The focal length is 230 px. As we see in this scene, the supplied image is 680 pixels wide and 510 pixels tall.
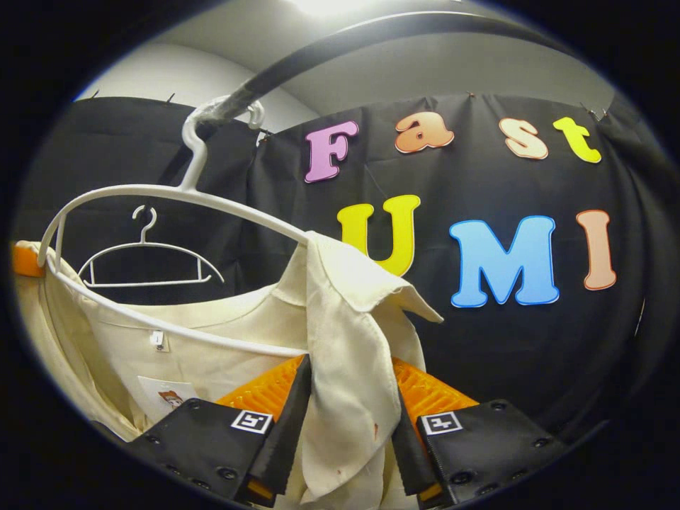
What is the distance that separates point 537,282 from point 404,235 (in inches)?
18.11

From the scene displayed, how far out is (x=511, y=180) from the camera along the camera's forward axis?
0.546 m

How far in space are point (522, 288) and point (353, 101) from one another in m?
2.545

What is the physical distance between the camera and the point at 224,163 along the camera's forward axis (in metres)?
0.960

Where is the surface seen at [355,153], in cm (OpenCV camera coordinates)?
(5.9, -47.7, 85.1)

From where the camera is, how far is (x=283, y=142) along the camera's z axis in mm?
1050

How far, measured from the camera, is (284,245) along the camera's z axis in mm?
881

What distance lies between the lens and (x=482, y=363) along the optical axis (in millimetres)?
494

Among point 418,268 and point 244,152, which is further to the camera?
point 244,152

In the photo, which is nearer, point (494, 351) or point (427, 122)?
point (494, 351)

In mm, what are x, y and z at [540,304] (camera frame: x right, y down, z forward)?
(578, 160, 445)

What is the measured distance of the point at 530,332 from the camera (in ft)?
1.454

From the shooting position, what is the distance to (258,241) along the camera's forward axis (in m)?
0.941

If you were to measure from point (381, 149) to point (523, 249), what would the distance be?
0.661 metres

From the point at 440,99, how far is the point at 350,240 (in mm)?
843

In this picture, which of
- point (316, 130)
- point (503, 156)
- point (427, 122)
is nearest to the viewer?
point (503, 156)

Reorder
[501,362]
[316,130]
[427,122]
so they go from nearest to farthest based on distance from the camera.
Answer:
[501,362]
[427,122]
[316,130]

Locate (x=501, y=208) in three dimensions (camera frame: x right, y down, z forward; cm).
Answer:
(49.4, -16.7, 55.7)

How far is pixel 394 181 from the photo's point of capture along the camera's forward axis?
0.749m

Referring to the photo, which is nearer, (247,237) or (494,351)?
(494,351)

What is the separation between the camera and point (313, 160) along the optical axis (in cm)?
94.1

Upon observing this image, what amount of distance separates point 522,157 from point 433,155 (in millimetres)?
347

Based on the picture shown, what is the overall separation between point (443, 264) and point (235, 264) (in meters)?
0.887
